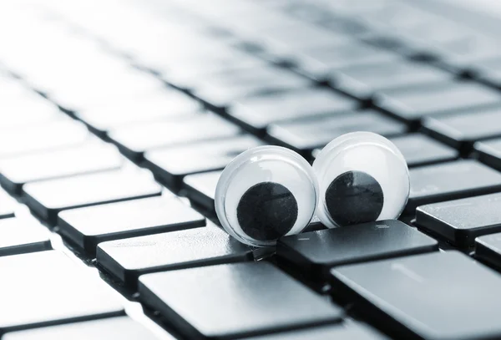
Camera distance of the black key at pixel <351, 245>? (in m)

About 0.192 m from the camera.

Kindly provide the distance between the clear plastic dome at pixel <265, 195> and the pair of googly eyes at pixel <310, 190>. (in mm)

Roughly 6 mm in a straight line.

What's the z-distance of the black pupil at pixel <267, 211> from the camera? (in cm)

Roughly 19.3 cm from the viewpoint.

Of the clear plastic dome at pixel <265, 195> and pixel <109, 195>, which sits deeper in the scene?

I'd go with pixel <109, 195>.

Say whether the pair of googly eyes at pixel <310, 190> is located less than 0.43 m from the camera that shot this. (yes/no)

yes

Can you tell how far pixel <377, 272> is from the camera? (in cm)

Around 18.2 cm.

